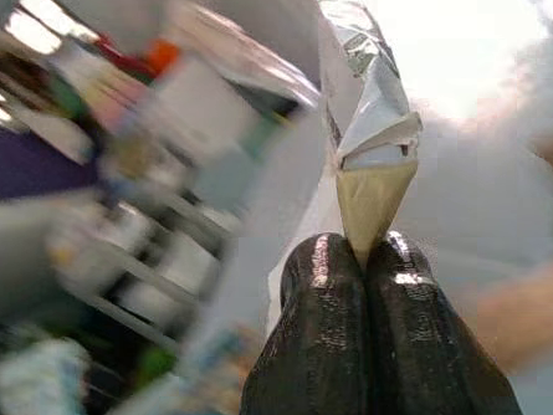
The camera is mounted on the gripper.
point (364, 30) range from camera	0.104 m
the crinkly silver wrapper at (367, 106) z-depth	0.084 m
range the crinkly silver wrapper at (367, 106) to point (416, 305)	0.035 m
true distance point (425, 310) to point (266, 363)	0.022 m
camera depth of point (416, 305)	0.068 m
point (399, 342) distance from point (364, 30)	0.068 m
